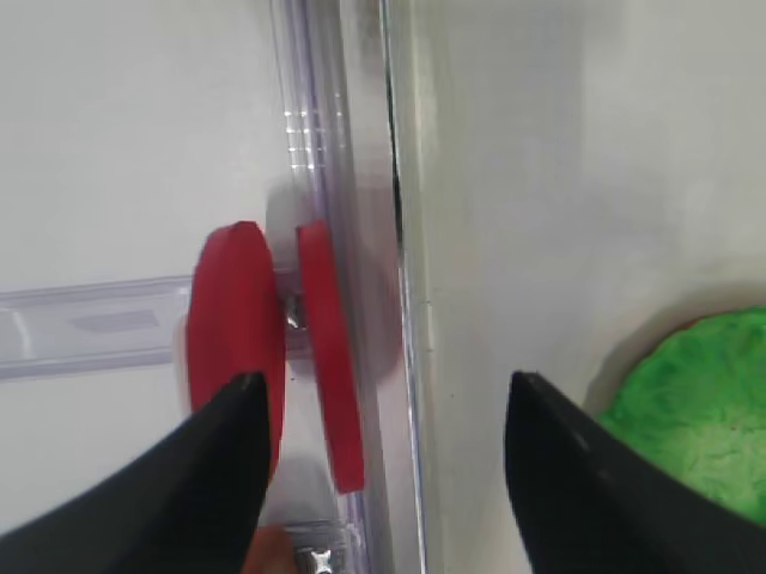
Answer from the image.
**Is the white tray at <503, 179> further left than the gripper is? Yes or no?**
no

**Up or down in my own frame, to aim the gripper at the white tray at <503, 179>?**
up

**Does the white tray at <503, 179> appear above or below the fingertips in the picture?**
above

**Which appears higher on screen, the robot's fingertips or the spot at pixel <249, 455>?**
the robot's fingertips

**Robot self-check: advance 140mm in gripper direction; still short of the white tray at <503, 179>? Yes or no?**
no

